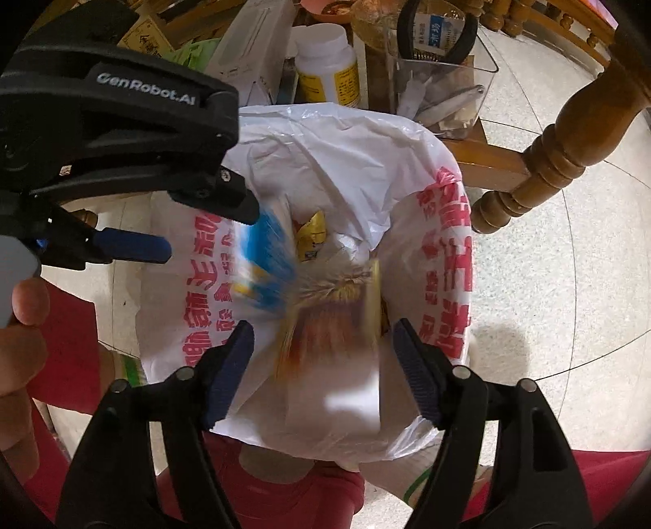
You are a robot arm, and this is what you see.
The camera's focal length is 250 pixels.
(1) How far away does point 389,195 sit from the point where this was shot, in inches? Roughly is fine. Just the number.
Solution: 8
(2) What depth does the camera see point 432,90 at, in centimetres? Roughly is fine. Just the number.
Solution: 14
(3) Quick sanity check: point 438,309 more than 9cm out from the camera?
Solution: yes
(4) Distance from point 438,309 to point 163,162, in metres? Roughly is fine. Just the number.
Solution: 0.17
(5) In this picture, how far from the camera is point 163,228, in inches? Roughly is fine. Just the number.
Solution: 7
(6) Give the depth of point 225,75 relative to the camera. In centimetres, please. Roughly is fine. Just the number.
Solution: 15
